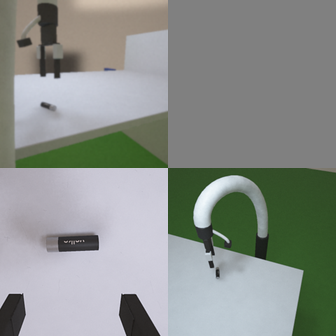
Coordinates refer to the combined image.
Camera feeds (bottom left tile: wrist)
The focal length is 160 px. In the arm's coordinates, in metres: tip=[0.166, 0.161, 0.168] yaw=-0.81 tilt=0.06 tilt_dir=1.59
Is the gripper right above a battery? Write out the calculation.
Battery: pixel (72, 243)
Where the gripper would land: (75, 251)
Error right in the image ≈ -0.004 m
Error up in the image ≈ 0.018 m
Image right, in the arm's axes = (cos(yaw), sin(yaw)) = (cos(-0.81), sin(-0.81)) = (0.689, -0.724)
Image up, in the arm's axes = (-sin(yaw), cos(yaw)) = (0.724, 0.689)
Move = error right * image right + error up * image up = -0.004 * (0.689, -0.724) + 0.018 * (0.724, 0.689) = (0.010, 0.015) m
New position = tip + move = (0.166, 0.161) + (0.010, 0.015) = (0.176, 0.176) m
Length of the move = sqrt(0.010^2 + 0.015^2) = 0.018 m
Lined up (within 0.02 m)? 0.018 < 0.02, so yes
